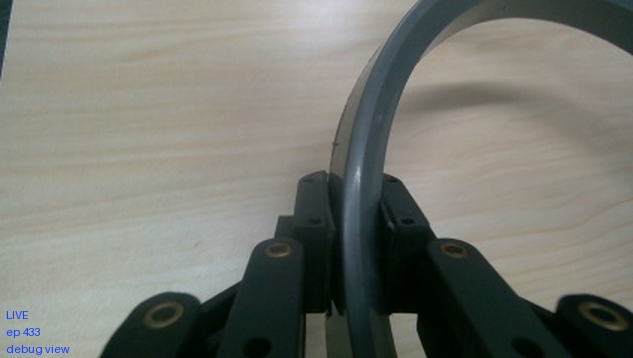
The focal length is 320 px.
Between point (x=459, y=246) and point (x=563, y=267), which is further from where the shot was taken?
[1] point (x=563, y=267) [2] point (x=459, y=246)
[1] point (x=563, y=267)

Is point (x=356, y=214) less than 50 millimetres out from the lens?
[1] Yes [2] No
[2] No

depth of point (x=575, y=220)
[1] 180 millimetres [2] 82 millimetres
[1] 180 millimetres

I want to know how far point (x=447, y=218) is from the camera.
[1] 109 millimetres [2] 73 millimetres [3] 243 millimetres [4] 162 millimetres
[4] 162 millimetres

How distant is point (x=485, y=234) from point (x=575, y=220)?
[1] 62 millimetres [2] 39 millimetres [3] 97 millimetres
[1] 62 millimetres

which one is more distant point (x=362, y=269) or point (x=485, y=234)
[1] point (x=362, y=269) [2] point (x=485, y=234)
[2] point (x=485, y=234)

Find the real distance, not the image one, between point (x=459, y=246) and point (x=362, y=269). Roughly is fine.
23 millimetres

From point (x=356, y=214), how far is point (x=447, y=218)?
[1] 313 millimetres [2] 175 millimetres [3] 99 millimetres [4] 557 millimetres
[3] 99 millimetres

